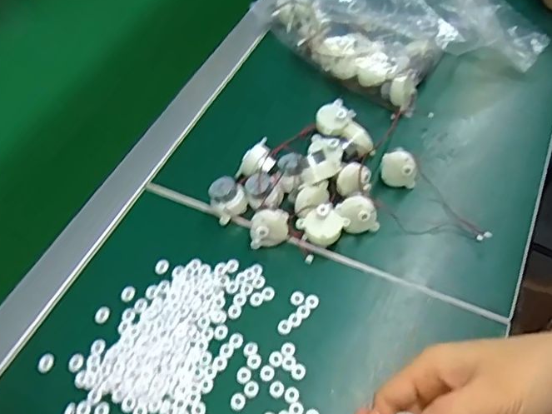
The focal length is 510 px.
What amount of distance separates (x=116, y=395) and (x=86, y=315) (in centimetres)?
7.7

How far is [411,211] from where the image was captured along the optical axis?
1.551ft

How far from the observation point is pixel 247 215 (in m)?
0.476

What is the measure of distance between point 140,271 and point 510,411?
304mm

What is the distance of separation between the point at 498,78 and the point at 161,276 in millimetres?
447

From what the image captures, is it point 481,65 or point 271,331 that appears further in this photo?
point 481,65

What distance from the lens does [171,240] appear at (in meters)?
0.461

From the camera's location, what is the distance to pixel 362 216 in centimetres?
43.8

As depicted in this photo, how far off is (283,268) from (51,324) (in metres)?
0.196

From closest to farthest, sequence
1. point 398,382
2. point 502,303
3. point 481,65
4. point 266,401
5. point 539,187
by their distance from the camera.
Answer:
point 398,382 < point 266,401 < point 502,303 < point 539,187 < point 481,65

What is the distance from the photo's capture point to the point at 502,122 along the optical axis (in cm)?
54.0

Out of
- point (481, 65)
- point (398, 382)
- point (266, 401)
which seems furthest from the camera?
point (481, 65)

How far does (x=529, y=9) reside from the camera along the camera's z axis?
60.1cm

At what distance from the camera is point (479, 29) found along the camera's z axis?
601 mm

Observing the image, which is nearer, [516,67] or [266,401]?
[266,401]

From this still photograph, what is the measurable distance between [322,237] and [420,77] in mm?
234

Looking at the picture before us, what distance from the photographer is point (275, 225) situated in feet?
1.425

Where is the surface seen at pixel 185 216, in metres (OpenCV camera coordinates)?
(-0.085, 0.009, 0.481)

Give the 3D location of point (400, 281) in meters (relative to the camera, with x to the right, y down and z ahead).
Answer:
(0.105, 0.063, 0.430)

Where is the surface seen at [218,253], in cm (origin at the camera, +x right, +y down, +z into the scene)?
(-5.1, 4.1, 45.2)

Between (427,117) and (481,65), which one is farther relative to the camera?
(481,65)

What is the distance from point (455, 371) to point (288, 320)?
0.145m

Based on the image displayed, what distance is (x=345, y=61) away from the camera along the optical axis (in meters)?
0.546
